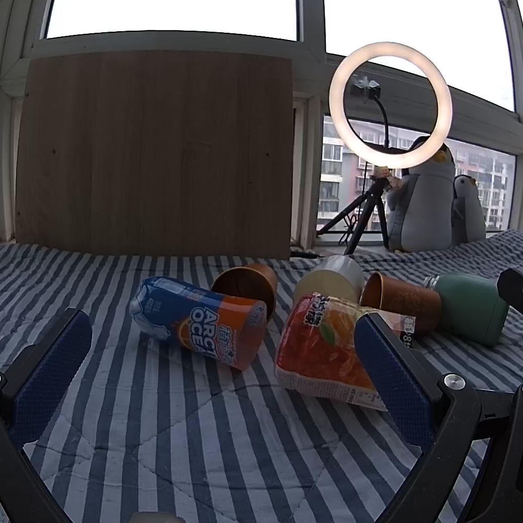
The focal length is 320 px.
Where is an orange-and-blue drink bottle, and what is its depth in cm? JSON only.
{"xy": [201, 323], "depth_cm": 26.5}
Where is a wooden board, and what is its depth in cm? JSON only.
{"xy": [155, 154], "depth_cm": 57.3}
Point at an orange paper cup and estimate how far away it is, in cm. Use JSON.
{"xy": [404, 304], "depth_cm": 29.4}
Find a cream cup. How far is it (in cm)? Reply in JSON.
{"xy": [326, 281], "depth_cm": 32.6}
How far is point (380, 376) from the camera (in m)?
0.083
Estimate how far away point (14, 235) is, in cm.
63.4
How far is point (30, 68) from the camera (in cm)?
53.2
